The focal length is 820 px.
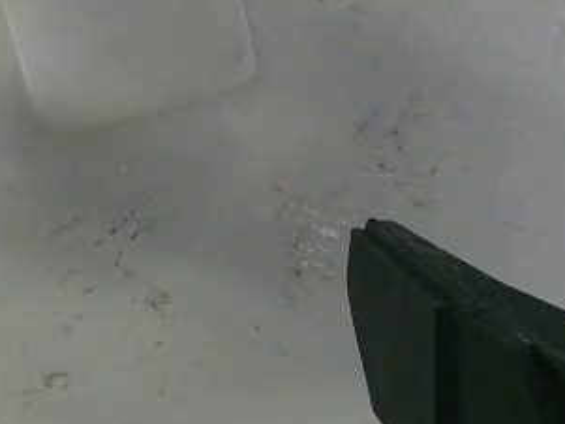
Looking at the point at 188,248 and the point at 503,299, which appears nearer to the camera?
the point at 503,299

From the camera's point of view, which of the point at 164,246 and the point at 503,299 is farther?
the point at 164,246

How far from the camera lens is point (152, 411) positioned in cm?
21.5

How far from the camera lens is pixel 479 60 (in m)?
0.191

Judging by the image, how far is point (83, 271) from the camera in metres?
0.193

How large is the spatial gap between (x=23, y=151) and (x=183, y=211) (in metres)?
0.040

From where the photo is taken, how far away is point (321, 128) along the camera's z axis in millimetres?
190

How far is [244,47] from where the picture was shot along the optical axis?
17.7cm

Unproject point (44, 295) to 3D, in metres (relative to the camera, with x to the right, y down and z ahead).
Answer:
(-0.057, 0.020, 0.193)

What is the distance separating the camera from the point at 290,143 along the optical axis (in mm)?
190

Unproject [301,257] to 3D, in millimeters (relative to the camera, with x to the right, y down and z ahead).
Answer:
(4, 11, 204)

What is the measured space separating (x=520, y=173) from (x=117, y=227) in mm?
97

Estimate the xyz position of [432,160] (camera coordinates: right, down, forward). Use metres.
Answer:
(0.035, -0.013, 0.200)

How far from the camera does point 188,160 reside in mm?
186

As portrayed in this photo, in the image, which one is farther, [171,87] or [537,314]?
[171,87]

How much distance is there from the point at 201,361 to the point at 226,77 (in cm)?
7.5

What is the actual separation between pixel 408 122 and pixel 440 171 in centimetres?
1.6

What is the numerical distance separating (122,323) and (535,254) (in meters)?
0.104

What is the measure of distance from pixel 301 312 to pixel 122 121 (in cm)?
6.8

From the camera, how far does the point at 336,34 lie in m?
0.181

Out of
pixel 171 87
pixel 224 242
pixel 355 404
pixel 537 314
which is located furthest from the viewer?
pixel 355 404

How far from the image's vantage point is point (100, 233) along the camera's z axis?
0.190m

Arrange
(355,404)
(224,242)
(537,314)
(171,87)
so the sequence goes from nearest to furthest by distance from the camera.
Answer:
1. (537,314)
2. (171,87)
3. (224,242)
4. (355,404)
